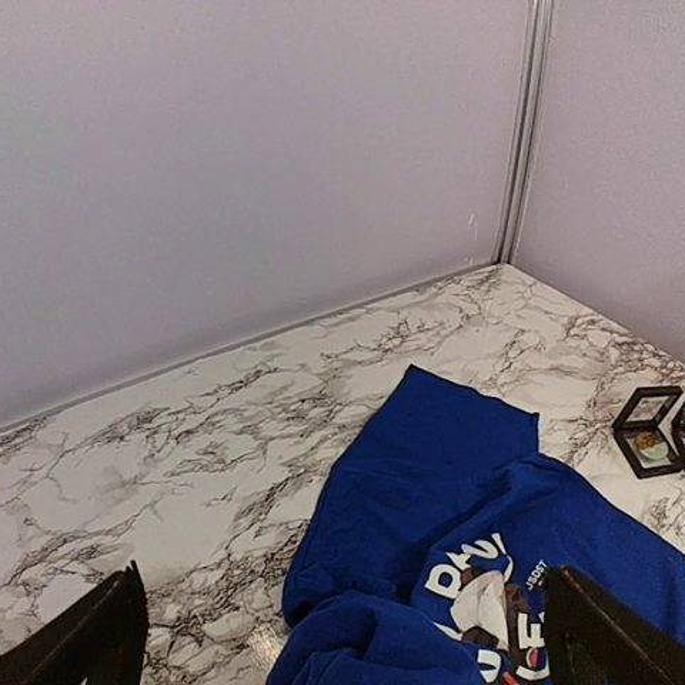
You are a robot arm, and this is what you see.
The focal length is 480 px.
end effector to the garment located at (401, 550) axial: 21.4 cm
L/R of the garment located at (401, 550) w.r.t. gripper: Right
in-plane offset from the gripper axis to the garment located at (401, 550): Right: 5.1 cm / down: 22.2 cm
